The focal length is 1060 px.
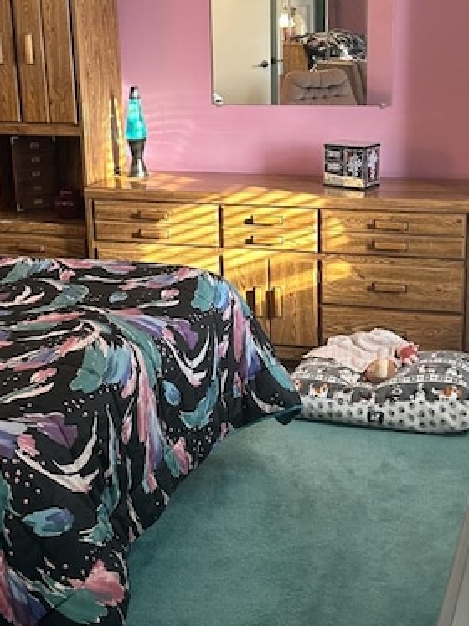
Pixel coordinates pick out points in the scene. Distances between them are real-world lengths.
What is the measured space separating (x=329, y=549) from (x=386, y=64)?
2.25 m

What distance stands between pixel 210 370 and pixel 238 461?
1.89 feet

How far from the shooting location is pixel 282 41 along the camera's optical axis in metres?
4.64

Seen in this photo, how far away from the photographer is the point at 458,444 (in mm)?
3920

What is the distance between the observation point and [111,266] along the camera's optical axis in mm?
3718

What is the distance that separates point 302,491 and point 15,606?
1415 mm

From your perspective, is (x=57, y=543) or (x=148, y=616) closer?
(x=57, y=543)

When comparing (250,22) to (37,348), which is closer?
(37,348)

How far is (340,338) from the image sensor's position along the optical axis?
4.39 metres

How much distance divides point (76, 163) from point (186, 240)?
84 centimetres

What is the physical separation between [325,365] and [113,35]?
6.18 feet

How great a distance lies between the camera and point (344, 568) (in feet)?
10.3

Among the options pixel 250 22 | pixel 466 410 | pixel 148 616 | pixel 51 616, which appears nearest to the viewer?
pixel 51 616

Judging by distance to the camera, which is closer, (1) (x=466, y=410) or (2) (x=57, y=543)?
(2) (x=57, y=543)

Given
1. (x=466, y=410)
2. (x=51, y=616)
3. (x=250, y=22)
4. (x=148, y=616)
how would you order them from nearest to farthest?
(x=51, y=616) → (x=148, y=616) → (x=466, y=410) → (x=250, y=22)

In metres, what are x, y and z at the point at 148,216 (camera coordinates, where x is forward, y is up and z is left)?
(4.67, 0.42, 0.38)

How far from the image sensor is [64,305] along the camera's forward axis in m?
3.32

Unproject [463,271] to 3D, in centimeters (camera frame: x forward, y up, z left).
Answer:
(427, 17, -91)

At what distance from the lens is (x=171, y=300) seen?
336 centimetres

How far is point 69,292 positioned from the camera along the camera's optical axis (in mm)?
3429

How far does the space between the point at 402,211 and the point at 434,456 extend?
1010 mm

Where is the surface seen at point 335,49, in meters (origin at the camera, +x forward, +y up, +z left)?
(4.58, 1.15, -0.44)

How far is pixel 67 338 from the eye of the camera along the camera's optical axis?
9.78 feet
